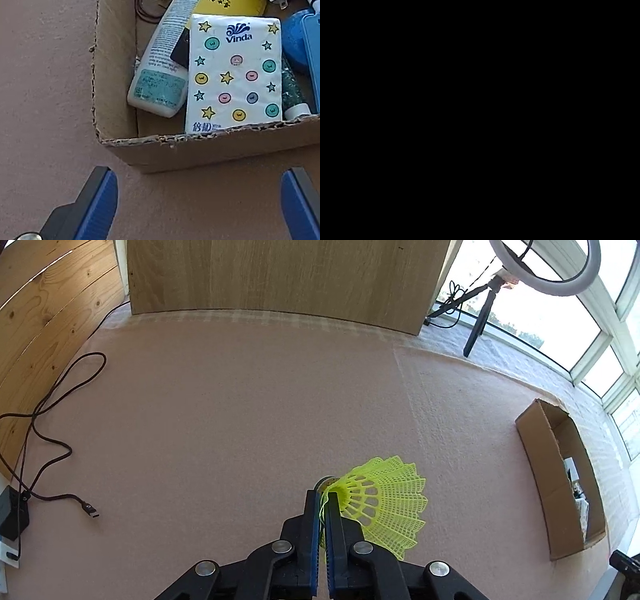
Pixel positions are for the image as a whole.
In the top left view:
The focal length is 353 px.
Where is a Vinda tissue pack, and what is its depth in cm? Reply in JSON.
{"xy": [235, 73], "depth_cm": 19.4}
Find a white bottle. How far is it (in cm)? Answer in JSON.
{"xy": [174, 42], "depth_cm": 22.8}
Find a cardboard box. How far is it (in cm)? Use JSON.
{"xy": [253, 138], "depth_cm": 17.0}
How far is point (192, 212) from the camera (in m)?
0.209
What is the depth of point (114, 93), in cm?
21.1
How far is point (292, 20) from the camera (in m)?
0.232
